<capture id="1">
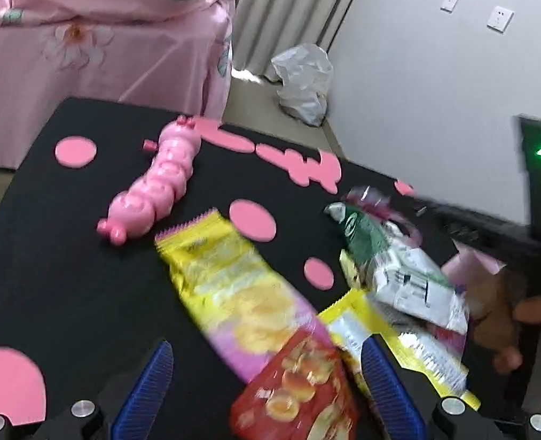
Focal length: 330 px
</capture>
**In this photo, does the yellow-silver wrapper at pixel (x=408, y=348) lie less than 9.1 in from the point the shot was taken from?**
Yes

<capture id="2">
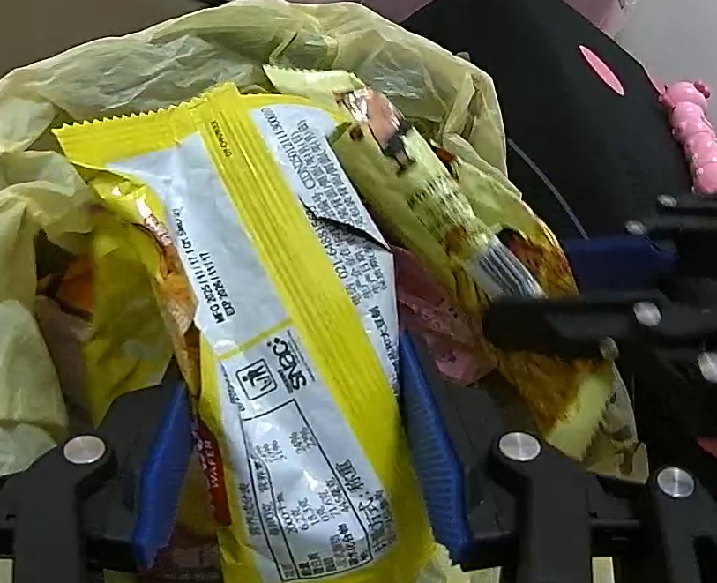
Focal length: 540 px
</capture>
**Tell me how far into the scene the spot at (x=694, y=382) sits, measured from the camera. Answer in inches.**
Roughly 4.3 in

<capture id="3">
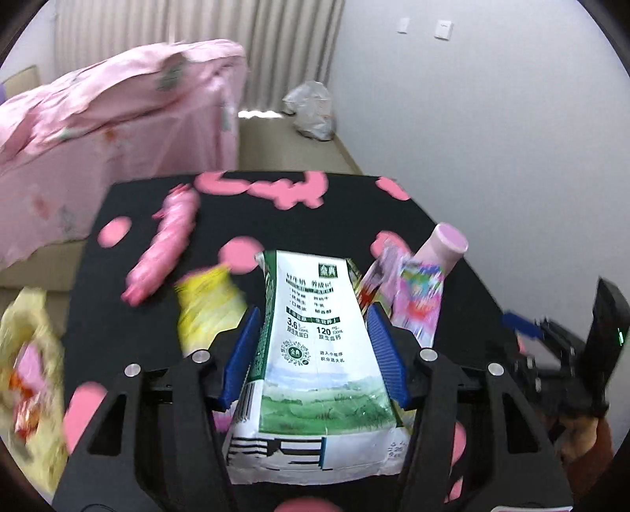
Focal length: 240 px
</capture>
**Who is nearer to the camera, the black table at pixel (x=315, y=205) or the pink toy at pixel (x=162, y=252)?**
The pink toy

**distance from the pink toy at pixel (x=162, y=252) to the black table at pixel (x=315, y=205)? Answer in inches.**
Roughly 8.5 in

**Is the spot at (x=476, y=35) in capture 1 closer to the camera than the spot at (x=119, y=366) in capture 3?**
No

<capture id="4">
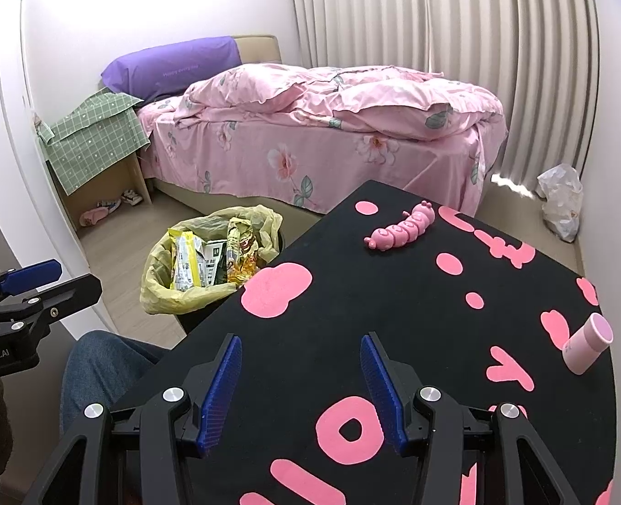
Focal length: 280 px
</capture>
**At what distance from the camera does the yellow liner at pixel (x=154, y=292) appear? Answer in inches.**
Roughly 13.1 in

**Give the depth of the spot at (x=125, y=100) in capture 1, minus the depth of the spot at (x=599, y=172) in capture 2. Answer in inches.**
7.0 in

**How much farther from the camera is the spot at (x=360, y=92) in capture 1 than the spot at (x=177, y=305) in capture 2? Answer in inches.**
56.0 in

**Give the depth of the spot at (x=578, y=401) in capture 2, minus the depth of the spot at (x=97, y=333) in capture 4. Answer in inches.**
-7.0 in

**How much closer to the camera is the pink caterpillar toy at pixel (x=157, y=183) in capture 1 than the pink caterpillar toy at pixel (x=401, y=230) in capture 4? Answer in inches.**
6.0 in

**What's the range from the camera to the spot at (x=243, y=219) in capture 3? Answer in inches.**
Roughly 11.3 in

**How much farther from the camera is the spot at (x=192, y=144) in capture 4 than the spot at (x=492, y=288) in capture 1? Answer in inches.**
36.4 in

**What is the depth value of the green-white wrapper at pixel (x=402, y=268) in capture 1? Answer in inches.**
Roughly 7.6 in

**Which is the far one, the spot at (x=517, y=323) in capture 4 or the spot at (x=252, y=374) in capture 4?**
The spot at (x=517, y=323) in capture 4

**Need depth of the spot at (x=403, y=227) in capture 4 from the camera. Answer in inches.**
Roughly 15.1 in

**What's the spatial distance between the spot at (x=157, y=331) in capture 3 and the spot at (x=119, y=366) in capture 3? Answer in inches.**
Roughly 2.0 in

